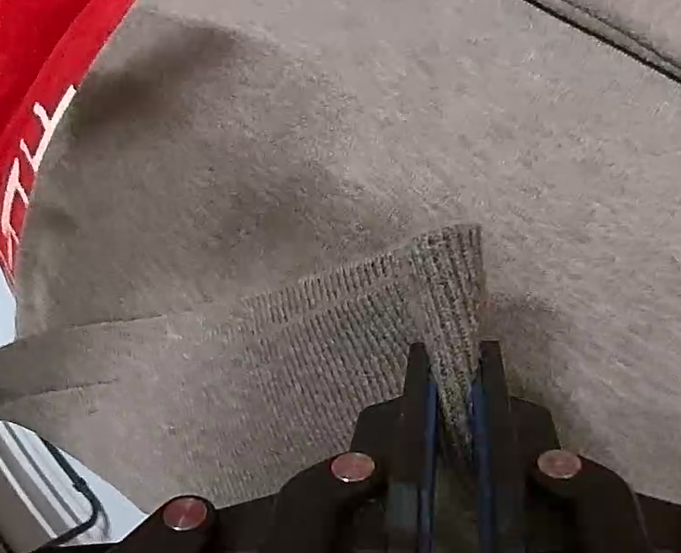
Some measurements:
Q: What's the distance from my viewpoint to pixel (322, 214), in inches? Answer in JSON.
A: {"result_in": 8.5}
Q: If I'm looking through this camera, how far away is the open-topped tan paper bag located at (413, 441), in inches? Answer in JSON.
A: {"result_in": null}
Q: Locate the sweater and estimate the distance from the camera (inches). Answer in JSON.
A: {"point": [553, 116], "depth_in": 7.5}
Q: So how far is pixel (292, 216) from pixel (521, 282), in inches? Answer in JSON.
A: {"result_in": 3.7}
